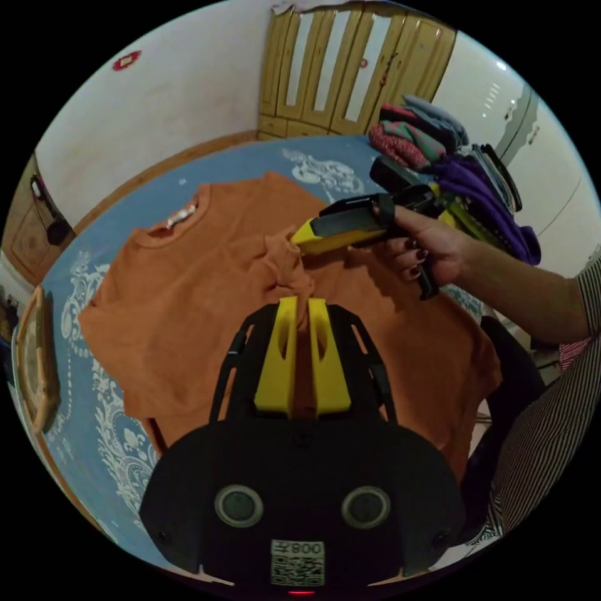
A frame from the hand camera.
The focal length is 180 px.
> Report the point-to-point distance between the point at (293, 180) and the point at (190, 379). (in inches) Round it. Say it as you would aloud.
Twenty-five inches
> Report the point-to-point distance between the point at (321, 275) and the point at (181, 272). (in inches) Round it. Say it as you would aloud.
Eleven inches
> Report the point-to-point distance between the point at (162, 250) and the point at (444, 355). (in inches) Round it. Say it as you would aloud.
Twenty-eight inches
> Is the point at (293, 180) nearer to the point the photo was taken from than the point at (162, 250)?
No
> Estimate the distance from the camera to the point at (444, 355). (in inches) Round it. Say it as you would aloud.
Thirteen inches
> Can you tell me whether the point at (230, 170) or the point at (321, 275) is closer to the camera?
The point at (321, 275)
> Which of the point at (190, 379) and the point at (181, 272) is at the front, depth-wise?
The point at (190, 379)
